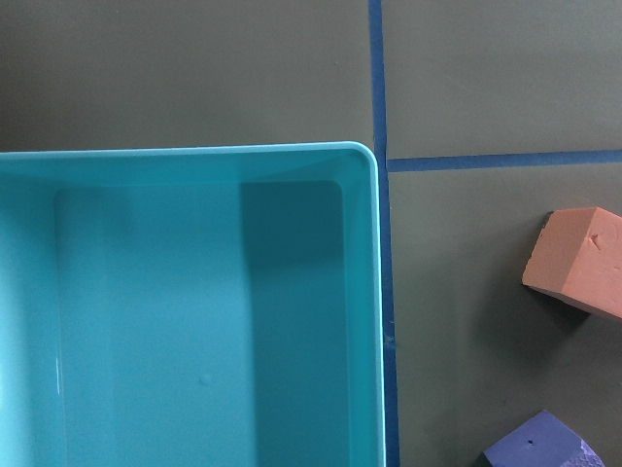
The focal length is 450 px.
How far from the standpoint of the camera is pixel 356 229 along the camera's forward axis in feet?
1.006

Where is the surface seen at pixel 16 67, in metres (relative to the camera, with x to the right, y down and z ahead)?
(-0.224, -0.128, 0.341)

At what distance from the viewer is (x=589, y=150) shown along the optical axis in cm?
35.1

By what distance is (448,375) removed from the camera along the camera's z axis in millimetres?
355

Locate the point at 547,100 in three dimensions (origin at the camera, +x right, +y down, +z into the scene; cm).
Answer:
(18.3, -10.5, 34.9)

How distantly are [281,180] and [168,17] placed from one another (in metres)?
0.150

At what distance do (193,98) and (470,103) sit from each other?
0.697ft

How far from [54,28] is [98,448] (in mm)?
323

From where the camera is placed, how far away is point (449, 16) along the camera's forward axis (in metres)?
0.346

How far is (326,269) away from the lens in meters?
0.349

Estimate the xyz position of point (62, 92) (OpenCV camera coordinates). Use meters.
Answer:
(-0.189, -0.109, 0.342)

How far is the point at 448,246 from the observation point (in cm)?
35.2

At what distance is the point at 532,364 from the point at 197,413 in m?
0.264

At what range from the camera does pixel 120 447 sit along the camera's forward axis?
1.147 feet

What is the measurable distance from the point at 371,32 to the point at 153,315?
0.274 m

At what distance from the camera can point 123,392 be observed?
348mm

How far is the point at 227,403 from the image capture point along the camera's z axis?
13.78 inches

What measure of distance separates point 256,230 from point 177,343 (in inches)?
4.19
